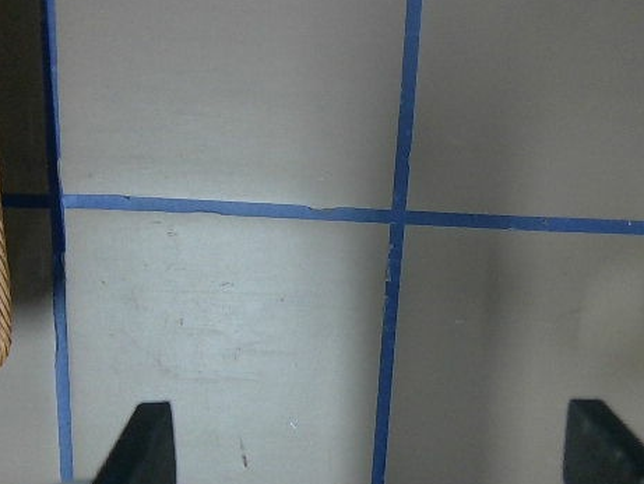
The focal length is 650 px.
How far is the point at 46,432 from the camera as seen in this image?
486 mm

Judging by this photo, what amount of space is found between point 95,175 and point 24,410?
18.7 cm

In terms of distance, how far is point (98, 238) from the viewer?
45.6cm

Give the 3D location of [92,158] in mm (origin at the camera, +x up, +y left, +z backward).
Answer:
(56, 156, -445)

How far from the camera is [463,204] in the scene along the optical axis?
44.5 centimetres

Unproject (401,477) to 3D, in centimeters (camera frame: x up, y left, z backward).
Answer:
(-17.6, -6.0, -48.6)

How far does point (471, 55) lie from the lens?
42.6 centimetres

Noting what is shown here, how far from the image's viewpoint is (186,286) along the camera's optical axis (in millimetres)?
461

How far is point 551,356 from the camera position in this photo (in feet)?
1.521

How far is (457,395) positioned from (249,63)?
27.3cm

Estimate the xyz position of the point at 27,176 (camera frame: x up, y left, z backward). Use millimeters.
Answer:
(44, 202, -448)

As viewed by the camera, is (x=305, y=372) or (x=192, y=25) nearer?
(x=192, y=25)

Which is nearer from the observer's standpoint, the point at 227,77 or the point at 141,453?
the point at 141,453

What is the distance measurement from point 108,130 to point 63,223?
0.072 meters

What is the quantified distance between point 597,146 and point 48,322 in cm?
40.0

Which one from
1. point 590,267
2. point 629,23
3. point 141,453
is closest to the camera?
point 141,453

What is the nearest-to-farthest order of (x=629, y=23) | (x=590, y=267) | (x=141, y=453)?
1. (x=141, y=453)
2. (x=629, y=23)
3. (x=590, y=267)

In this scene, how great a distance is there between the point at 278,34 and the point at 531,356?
0.282 m

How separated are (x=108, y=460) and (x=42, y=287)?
0.383 m

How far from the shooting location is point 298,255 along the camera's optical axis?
45.5cm

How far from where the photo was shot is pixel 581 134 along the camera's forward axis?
433 millimetres

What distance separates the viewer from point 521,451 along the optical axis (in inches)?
18.85
